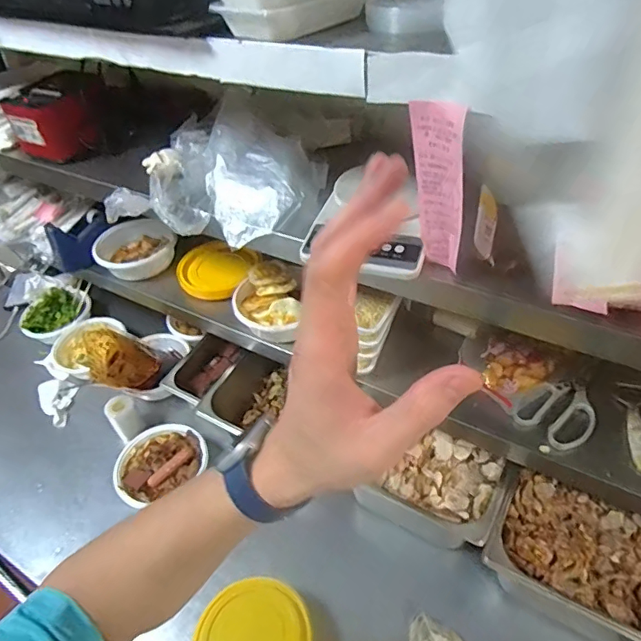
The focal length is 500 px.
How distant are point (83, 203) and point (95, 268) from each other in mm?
181

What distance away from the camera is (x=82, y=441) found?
110.4 centimetres

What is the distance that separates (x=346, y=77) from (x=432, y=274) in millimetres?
250

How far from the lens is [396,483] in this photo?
0.842 m

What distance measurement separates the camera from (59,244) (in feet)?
3.713

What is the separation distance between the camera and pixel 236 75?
0.558 m

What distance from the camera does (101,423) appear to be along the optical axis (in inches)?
44.20

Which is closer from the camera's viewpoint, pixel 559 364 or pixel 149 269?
pixel 559 364

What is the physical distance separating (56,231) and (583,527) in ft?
3.792

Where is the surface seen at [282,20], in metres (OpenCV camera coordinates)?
(-0.038, -0.294, 0.492)

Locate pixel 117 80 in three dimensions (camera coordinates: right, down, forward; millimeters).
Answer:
(-457, -542, 1135)

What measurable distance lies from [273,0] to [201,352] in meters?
0.779

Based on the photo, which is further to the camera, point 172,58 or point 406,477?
point 406,477

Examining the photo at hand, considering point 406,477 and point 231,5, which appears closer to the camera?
point 231,5

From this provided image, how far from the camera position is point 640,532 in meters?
0.737

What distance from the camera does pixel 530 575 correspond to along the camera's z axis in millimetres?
697

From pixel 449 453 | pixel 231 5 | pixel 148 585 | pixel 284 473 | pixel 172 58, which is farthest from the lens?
pixel 449 453

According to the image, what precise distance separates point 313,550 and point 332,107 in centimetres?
76.5

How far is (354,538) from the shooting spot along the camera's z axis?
88.2 centimetres

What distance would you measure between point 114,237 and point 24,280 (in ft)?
1.506

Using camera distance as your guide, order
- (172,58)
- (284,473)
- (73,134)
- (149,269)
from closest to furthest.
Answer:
(284,473), (172,58), (73,134), (149,269)

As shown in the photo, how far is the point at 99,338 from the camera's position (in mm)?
1106

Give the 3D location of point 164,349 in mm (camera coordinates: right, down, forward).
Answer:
(-380, 70, 1224)
